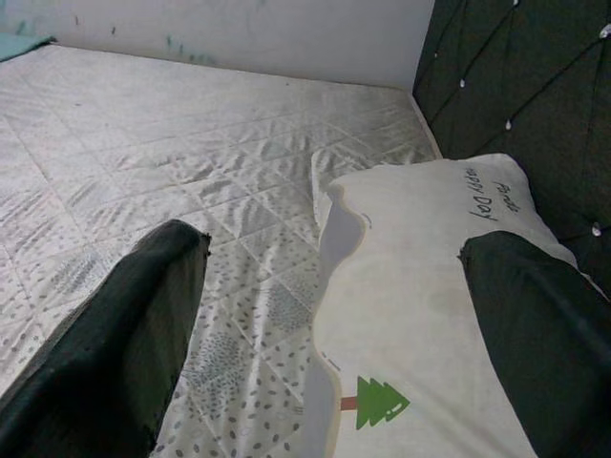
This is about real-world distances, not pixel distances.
how far is it the spot at (253, 326) to the spot at (391, 407)
Tell me briefly.
Just about 9.4 inches.
Which lies at the greater depth: the spot at (391, 407) or the spot at (300, 176)? Tell me briefly.
The farther one is the spot at (300, 176).
Which has more distance from the camera: the spot at (431, 325) or the spot at (277, 172)? Tell me briefly.
That's the spot at (277, 172).
Depth reading at the spot at (205, 59)? Tell me briefly.
I'd say 50.7 inches.
Do you think the spot at (253, 326) or the spot at (330, 179) is closer to the camera? Tell me briefly.
Pretty sure it's the spot at (253, 326).
